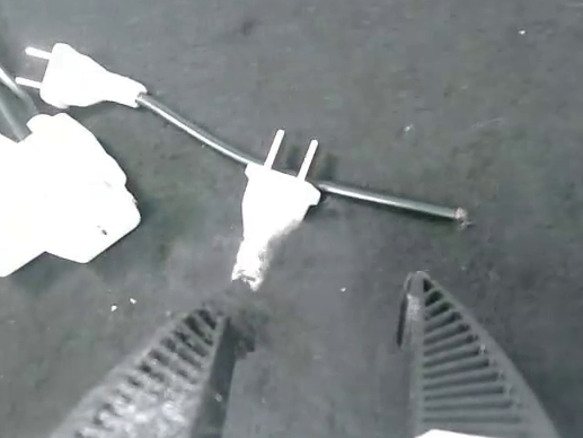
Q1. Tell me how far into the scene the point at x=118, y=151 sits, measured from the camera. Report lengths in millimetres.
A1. ~204 millimetres

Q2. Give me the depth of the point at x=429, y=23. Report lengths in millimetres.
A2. ~177 millimetres

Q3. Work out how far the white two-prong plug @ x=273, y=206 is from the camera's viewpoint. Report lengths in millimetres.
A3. ~168 millimetres

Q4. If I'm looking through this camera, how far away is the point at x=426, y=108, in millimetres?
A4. ~170 millimetres

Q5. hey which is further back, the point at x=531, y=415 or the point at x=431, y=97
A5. the point at x=431, y=97

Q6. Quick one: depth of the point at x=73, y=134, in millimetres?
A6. ~184 millimetres

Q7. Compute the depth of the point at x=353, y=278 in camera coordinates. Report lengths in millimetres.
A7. ~163 millimetres

